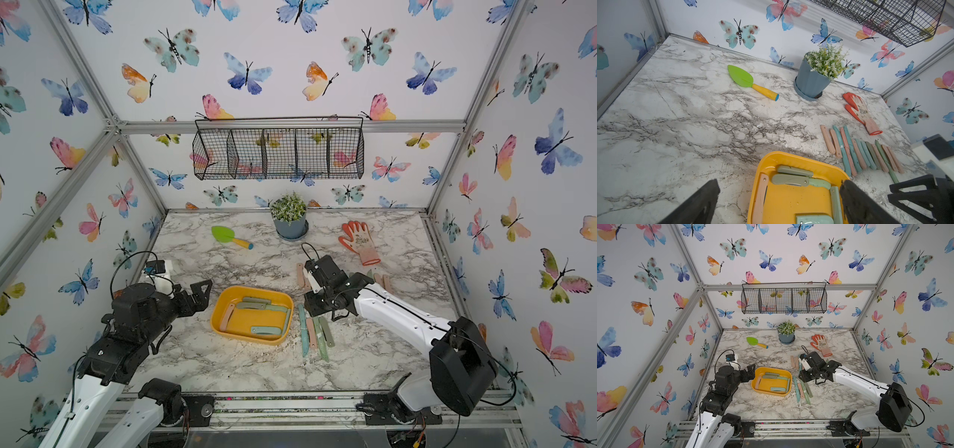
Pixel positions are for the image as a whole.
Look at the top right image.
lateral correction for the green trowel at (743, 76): left
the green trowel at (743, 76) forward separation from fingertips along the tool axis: 0.39 m
